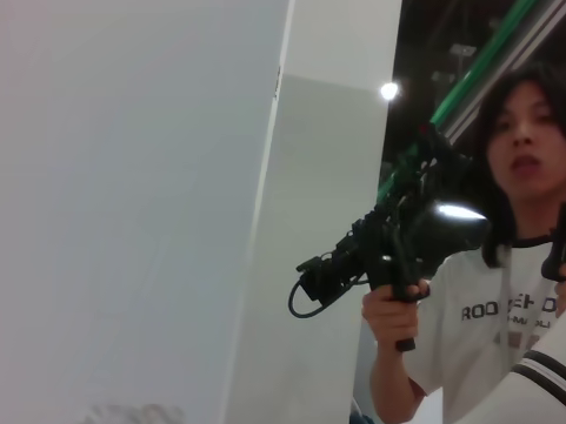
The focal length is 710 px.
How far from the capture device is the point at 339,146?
1.95m

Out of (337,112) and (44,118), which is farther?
(337,112)

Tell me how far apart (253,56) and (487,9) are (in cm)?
352.2

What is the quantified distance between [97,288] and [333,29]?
1442 millimetres

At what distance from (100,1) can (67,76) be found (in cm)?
11.2

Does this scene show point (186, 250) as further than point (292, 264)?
No

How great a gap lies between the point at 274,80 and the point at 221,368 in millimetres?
370

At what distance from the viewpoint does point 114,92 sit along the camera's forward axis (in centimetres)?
87.5

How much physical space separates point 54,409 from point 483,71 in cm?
326.1

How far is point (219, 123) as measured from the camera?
882 mm

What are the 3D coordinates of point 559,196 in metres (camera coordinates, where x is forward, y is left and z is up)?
(1.034, -0.391, 0.021)

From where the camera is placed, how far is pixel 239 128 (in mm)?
884

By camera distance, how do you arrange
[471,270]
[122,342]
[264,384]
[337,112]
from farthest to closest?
[337,112], [264,384], [471,270], [122,342]

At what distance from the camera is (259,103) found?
902 mm

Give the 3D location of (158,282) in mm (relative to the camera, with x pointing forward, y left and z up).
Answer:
(813, 142, -81)

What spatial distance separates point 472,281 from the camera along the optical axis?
3.558ft

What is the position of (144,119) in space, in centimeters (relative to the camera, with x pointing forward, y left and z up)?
(87.0, 16.8, 11.3)

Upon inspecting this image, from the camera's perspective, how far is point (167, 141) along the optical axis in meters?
0.86

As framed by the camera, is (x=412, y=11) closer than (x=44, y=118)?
No

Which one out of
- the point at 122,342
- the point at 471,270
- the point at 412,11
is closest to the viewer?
the point at 122,342

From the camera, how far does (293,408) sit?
5.618ft

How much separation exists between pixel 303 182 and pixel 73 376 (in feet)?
3.91

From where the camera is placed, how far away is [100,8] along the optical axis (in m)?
0.91
